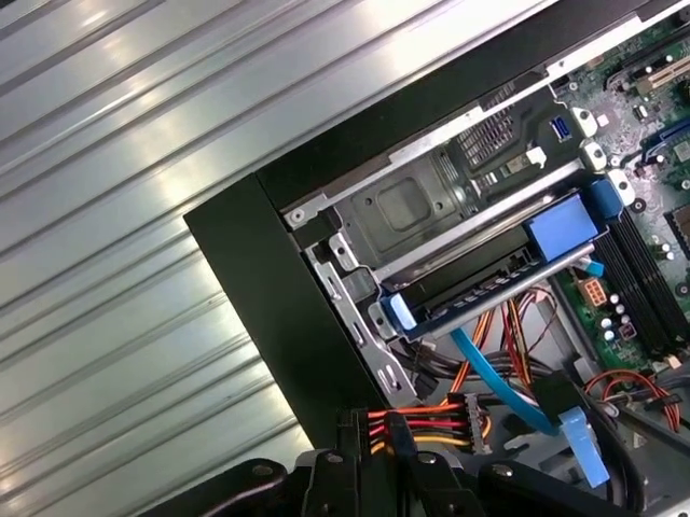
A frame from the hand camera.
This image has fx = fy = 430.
How far apart, point to point, are the disk seen at (474, 283) and the spot at (380, 322)?
[1] 2.3cm
[2] 4.7cm
[3] 1.1cm
[4] 9.8cm
[2] 4.7cm
In three-dimensional space, how far apart are the spot at (132, 267) and the spot at (667, 67)?
[1] 77.7cm
[2] 14.6cm
[3] 25.4cm
[4] 44.5cm
[4] 44.5cm
Estimate the real-world distance between the spot at (72, 29) and the spot at (603, 147).
[1] 61.5cm
[2] 22.0cm
[3] 43.7cm
[4] 31.0cm
[3] 43.7cm
Need the closer of the disk seen at (474, 283) and the spot at (126, 371) to the camera.
[1] the disk seen at (474, 283)
[2] the spot at (126, 371)
[1] the disk seen at (474, 283)
From where this photo was taken, how far away is the spot at (667, 67)?
[1] 31.3cm
[2] 48.5cm
[1] 31.3cm
At what distance from the camera does the spot at (603, 147) appear?
[1] 32.8cm
[2] 60.1cm
[3] 17.9cm
[1] 32.8cm
